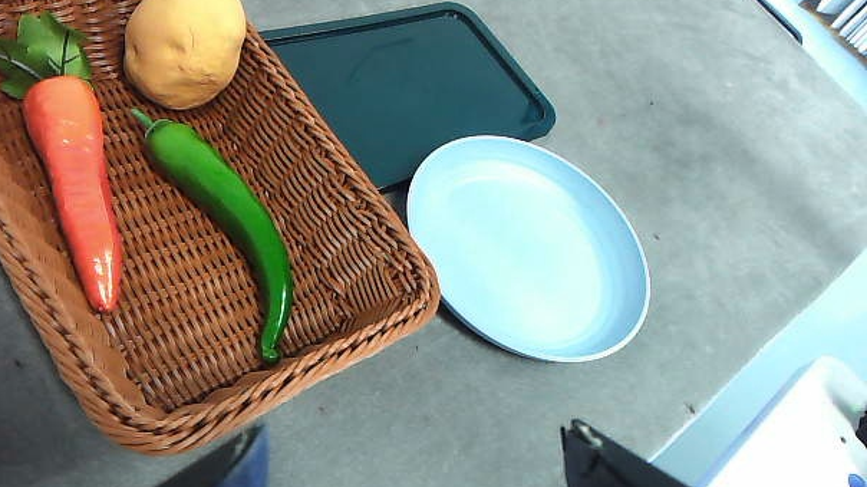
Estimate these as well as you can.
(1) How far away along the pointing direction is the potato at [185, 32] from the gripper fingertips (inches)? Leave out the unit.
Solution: 11.6
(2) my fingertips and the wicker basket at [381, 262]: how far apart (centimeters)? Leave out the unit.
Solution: 25.9
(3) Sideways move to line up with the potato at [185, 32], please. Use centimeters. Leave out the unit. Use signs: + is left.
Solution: 13.4
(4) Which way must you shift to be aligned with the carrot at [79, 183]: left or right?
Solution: left
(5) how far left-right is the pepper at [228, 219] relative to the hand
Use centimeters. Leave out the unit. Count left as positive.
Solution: 11.0
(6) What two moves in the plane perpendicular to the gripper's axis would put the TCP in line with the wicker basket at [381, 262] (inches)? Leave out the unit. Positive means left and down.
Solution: (0.9, 1.4)
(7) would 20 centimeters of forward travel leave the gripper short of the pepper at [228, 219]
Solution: Yep.
